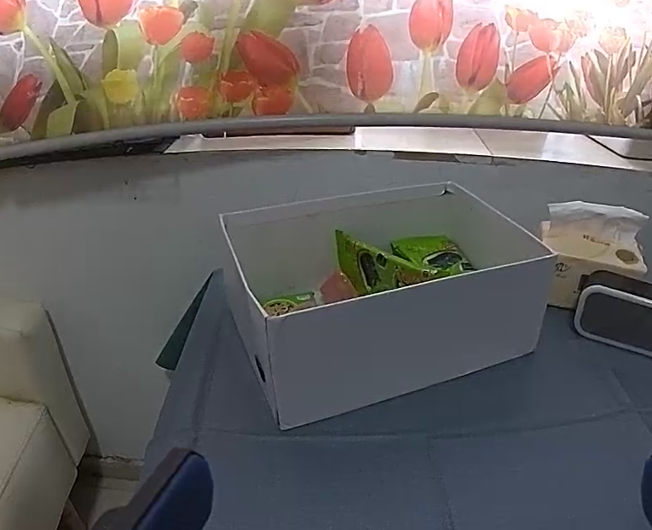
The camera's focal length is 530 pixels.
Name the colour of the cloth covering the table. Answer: Blue-grey
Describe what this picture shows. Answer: An open white box holding green snack-like packets sits on a cloth-covered table beside a tissue pack and a dark device with a pale rim, in front of a grey wall with a floral picture above it.
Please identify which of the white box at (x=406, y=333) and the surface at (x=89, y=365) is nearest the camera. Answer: The white box at (x=406, y=333).
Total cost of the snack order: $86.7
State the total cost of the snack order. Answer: $86.7
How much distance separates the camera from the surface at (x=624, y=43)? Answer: 62.2 cm.
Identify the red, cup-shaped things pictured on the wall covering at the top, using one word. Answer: Tulips
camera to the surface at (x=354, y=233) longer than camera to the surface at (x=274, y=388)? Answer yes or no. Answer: Yes.
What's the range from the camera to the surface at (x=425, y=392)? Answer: 48.0 cm.
